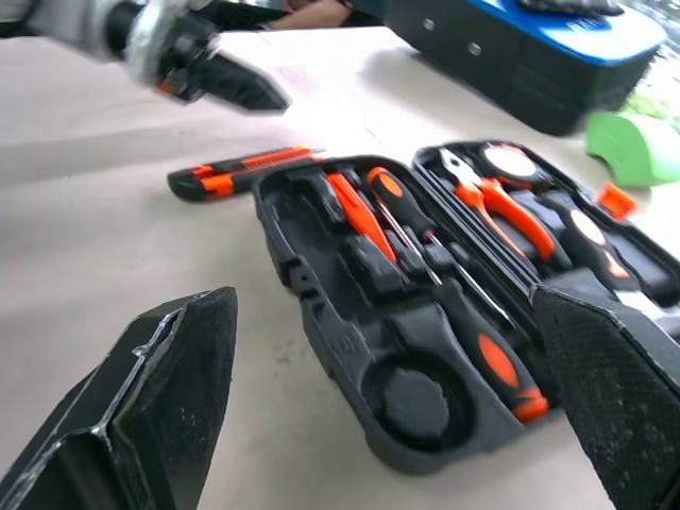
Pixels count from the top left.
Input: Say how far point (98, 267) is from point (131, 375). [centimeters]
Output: 25.3
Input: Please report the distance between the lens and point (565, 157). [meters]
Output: 0.458
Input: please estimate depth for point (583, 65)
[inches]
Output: 16.7
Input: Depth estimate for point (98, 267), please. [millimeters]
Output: 279
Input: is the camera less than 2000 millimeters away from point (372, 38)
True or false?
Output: True
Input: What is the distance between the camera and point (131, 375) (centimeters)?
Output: 6.1
